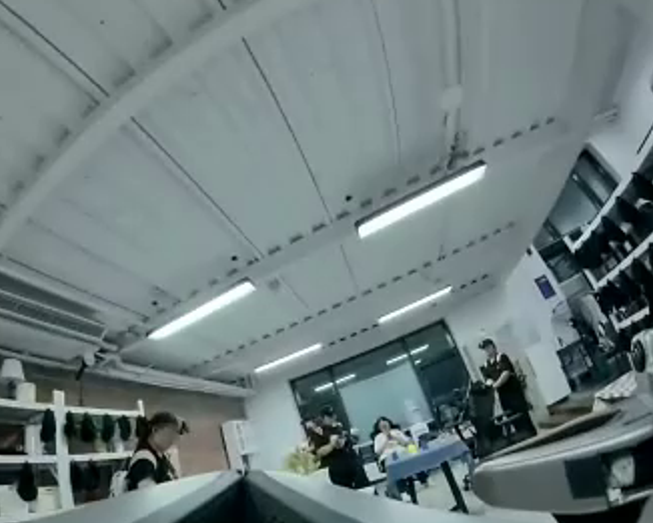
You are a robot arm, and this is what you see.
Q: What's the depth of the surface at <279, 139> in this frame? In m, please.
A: That's 2.049 m.
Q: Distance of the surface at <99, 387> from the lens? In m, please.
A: It's about 2.690 m away.
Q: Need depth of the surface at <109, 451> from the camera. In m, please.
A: Maybe 1.891 m.
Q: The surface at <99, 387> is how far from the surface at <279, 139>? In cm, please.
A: It's about 333.4 cm.
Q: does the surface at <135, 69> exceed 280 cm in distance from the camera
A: No
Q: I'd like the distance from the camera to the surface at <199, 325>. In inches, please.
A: Estimated at 141.6 in.
